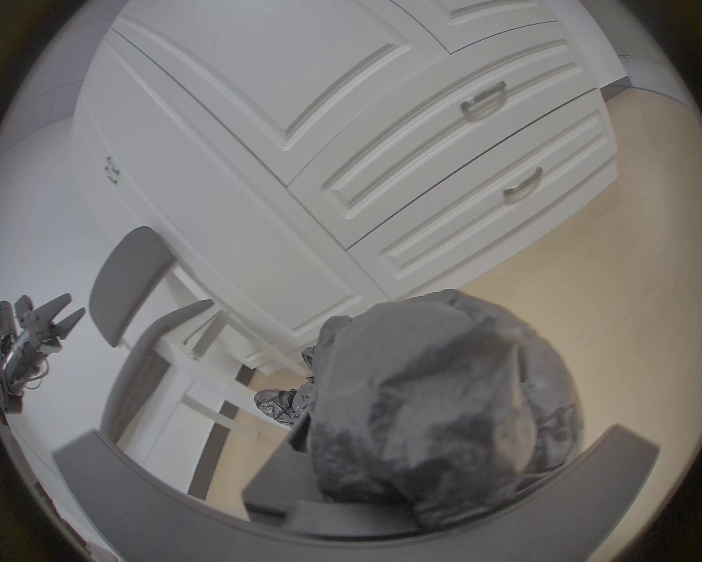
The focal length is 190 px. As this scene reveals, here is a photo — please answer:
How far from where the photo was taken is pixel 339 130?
277mm

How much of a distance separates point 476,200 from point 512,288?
20.6 centimetres

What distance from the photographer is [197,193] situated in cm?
35.7

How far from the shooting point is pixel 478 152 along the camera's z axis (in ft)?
0.868

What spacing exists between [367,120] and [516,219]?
0.366 meters

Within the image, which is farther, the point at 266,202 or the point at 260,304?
the point at 260,304

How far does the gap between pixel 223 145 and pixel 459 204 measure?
500 millimetres

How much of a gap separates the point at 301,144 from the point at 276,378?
2.928 feet

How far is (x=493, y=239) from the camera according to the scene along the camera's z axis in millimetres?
355

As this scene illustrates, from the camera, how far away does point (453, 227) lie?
357mm

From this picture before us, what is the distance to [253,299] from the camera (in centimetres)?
54.0

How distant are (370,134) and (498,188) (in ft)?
0.884

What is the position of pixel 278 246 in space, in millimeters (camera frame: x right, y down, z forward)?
(-169, -82, 425)

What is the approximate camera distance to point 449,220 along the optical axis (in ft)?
1.146

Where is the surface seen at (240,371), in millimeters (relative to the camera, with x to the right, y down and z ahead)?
(-649, 526, 950)

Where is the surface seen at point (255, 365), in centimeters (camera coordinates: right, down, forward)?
(-45.7, 40.4, 80.9)

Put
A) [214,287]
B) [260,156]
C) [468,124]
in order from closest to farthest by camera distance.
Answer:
1. [468,124]
2. [260,156]
3. [214,287]

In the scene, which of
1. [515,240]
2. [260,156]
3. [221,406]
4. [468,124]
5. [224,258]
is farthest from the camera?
[221,406]

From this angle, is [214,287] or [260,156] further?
[214,287]

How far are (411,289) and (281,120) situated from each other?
461 mm

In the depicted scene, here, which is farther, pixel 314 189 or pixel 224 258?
pixel 224 258

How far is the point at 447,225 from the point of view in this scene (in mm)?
356

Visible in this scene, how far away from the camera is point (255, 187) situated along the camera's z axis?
347mm
